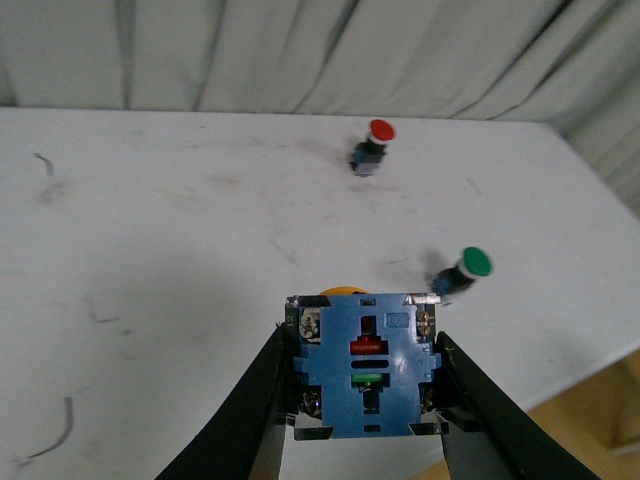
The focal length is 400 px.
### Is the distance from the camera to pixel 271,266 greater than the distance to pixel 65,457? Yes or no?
Yes

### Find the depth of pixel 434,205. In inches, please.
22.8 in

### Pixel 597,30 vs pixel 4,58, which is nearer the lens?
Pixel 4,58

